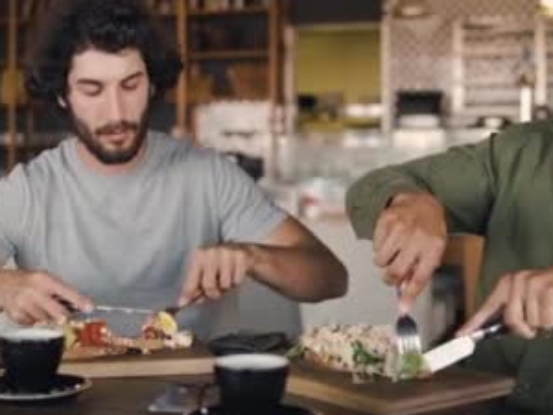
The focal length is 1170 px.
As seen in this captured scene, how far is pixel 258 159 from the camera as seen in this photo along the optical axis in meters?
10.1

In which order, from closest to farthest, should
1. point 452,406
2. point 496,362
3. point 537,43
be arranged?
point 452,406 → point 496,362 → point 537,43

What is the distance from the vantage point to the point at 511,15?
1024cm

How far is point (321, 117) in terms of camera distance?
10.8 metres

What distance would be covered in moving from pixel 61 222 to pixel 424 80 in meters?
8.30

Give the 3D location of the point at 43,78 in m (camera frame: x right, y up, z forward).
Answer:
(-0.55, 0.30, 2.73)

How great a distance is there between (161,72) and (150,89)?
99 millimetres

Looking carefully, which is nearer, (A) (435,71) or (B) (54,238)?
(B) (54,238)

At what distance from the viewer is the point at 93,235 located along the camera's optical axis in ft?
8.34

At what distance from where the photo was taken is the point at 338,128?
1091cm

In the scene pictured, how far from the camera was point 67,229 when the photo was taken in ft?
8.32

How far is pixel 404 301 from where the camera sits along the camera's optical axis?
1897 mm

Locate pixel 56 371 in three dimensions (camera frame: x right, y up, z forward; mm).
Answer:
(-320, -238, 1706)

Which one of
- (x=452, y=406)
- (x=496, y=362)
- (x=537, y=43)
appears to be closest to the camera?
(x=452, y=406)

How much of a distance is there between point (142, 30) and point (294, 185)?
304 inches

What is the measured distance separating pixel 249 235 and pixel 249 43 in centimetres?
843

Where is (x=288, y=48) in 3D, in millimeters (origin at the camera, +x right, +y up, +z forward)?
(111, 1467, 10804)

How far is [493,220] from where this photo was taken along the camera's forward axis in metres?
2.32

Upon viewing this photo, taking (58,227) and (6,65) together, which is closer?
(58,227)

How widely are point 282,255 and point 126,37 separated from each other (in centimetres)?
62

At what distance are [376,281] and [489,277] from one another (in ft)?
6.05

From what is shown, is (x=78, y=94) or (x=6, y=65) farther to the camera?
(x=6, y=65)

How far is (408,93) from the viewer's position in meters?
10.3
